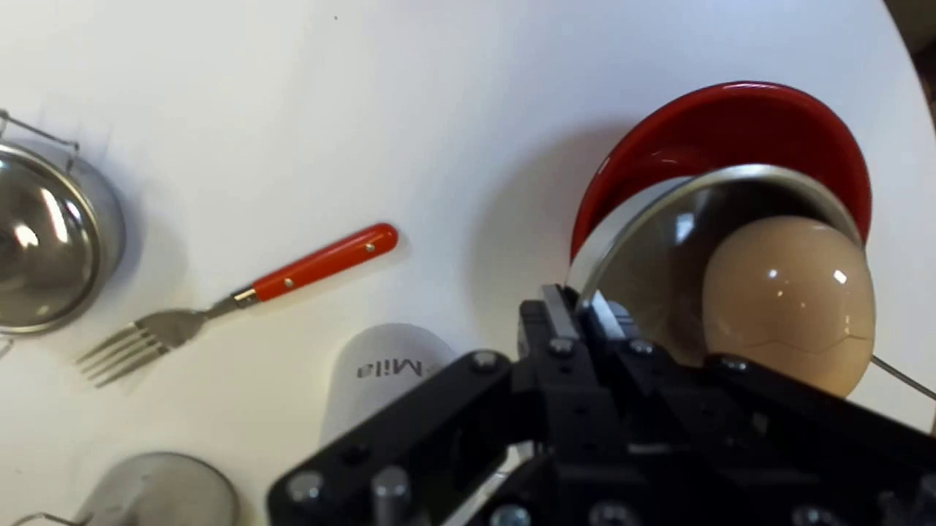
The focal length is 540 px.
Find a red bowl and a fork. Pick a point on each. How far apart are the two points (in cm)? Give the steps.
Red bowl: pixel (760, 131), depth: about 27.9 cm
Fork: pixel (289, 283), depth: about 30.6 cm
Offset in the image plane: about 26.6 cm
Depth offset = 30.6 - 27.9 = 2.7 cm
Distance = sqrt(offset in the image plane^2 + depth offset^2) = sqrt(26.6^2 + 2.7^2) = 26.7 cm
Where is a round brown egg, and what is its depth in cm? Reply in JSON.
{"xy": [789, 299], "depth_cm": 15.4}
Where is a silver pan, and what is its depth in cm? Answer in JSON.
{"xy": [650, 280], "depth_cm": 18.5}
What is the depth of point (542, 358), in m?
0.125
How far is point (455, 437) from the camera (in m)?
0.104
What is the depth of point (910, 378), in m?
0.389
